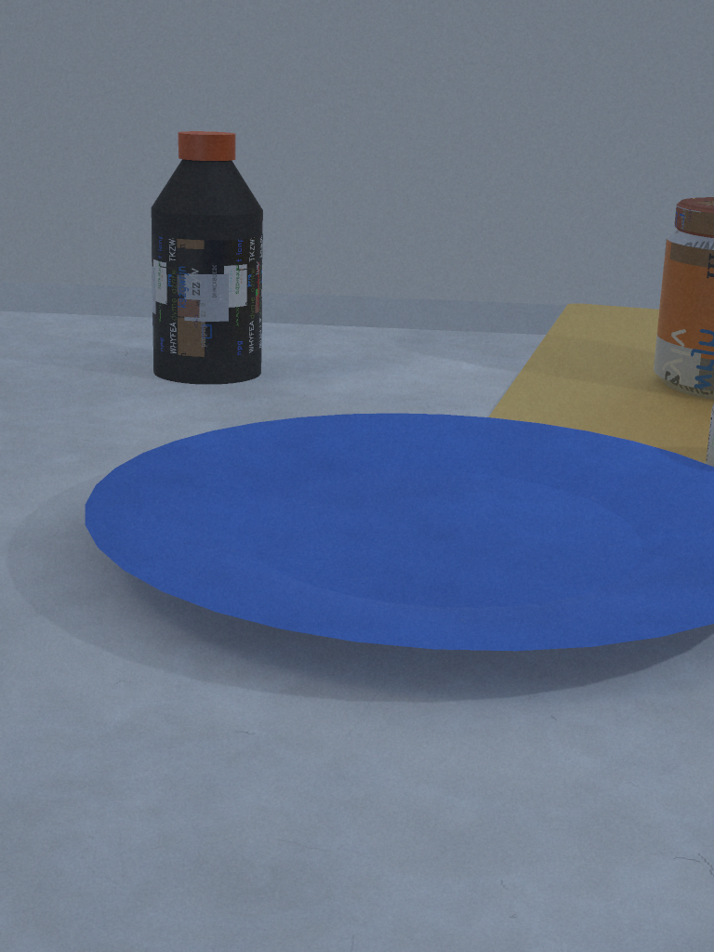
Question: Which one is farther, camera-wise: the bottle located at x=206, y=268 or the plate located at x=420, y=530?
Answer: bottle

Question: Find the distance between point x=690, y=236 and the plate located at x=420, y=530. I need it in mm. Digits only.
Answer: 299

Question: Which of the two, point x=672, y=381 or point x=712, y=725, is further from the camera?
Answer: point x=672, y=381

Question: If I'm looking through this camera, how far away is point x=690, y=236? I need it in mm. Digits only.
Answer: 705

